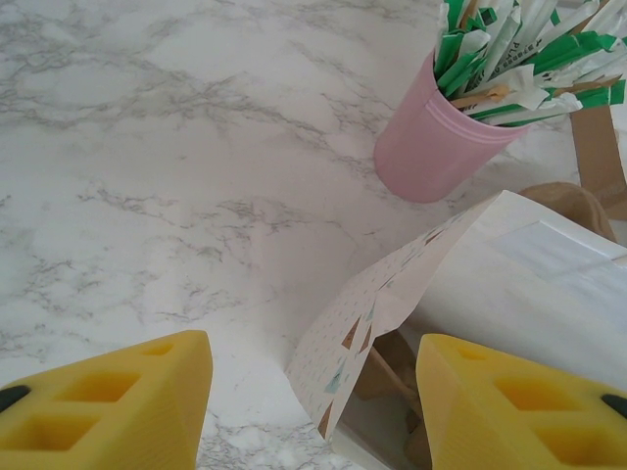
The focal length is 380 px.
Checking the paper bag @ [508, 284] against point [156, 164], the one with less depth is the paper bag @ [508, 284].
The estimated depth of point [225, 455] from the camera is 13in.
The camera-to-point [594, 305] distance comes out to 8in.
